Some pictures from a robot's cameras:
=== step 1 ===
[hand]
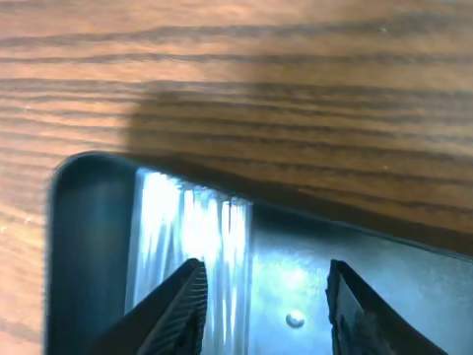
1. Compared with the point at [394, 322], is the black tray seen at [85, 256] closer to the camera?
No
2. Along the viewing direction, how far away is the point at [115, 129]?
15.6 cm
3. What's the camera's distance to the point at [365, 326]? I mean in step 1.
6.4 cm
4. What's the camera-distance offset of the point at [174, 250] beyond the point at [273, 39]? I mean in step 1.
2.5 cm
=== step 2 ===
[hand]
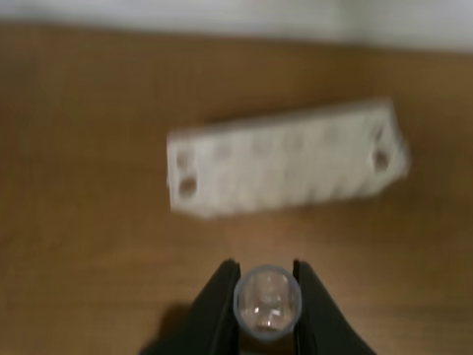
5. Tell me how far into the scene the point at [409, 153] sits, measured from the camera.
33.0 cm
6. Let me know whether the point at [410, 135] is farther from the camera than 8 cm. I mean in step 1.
Yes
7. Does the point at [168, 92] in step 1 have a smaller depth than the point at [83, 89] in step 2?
Yes
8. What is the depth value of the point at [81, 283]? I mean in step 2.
36.0 cm
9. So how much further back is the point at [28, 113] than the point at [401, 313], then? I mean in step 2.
14.7 cm
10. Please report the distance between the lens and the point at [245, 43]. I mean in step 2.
40.6 cm
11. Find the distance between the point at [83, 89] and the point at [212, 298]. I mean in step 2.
42.8 cm
